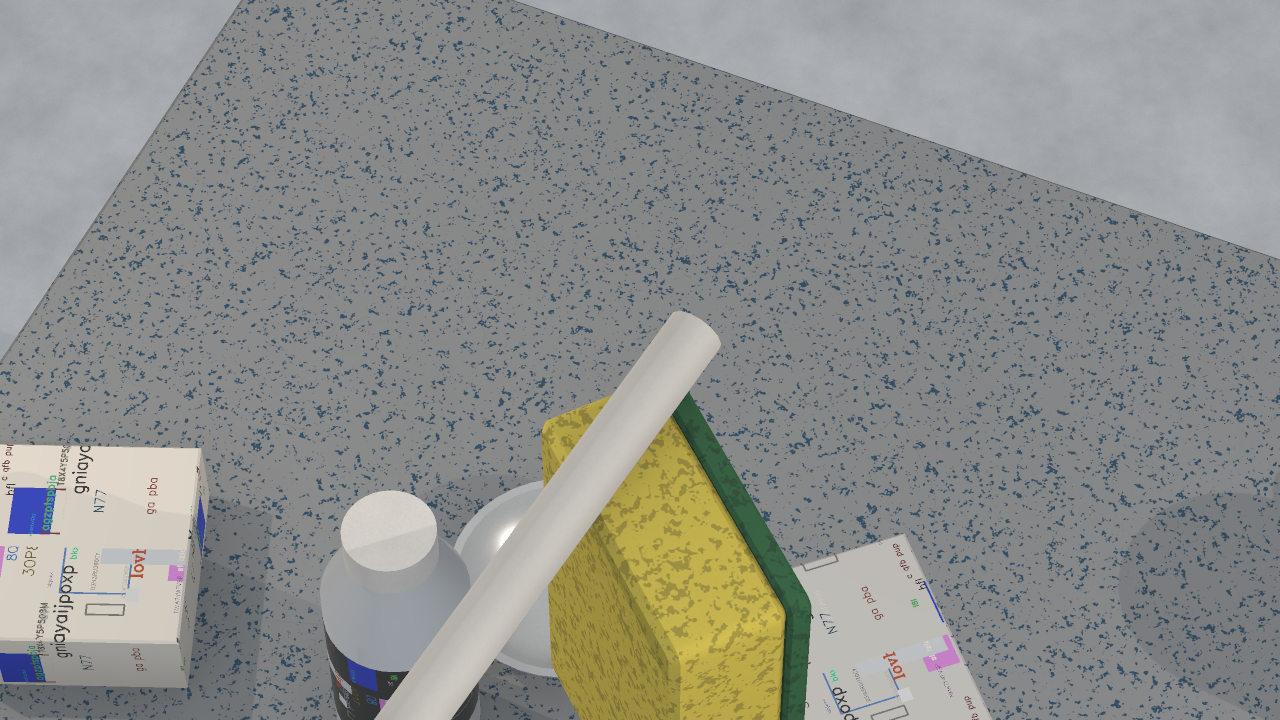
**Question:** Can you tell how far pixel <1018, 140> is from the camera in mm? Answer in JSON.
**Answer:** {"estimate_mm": 2607}

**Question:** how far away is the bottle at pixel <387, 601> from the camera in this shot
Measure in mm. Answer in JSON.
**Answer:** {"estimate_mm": 1182}

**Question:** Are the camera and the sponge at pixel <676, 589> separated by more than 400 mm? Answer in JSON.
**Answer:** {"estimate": true}

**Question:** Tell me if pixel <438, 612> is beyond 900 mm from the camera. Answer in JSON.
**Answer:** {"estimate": true}

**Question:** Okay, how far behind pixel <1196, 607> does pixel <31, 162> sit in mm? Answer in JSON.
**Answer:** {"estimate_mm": 1310}

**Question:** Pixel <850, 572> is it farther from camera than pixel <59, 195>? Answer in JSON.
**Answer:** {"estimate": false}

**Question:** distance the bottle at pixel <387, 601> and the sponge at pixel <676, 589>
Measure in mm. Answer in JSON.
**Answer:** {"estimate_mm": 354}

